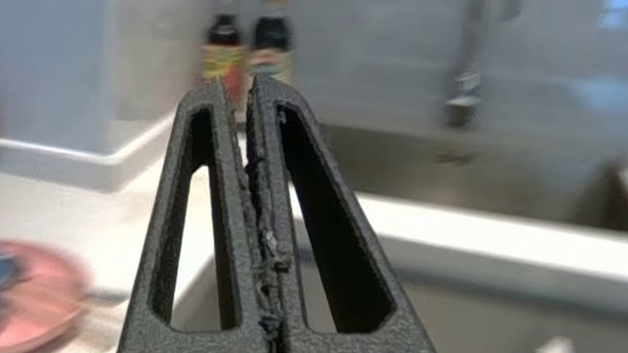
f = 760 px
Q1. What's the z-distance of the pink plate near (x=54, y=295) from the camera? In m, please.
A1. 0.657m

Q2. Checking: how far is the surface at (x=150, y=131) from my camera right now? In m, please.
A2. 1.049m

Q3. i need the depth for the surface at (x=571, y=13)
In m, please.
A3. 1.376m

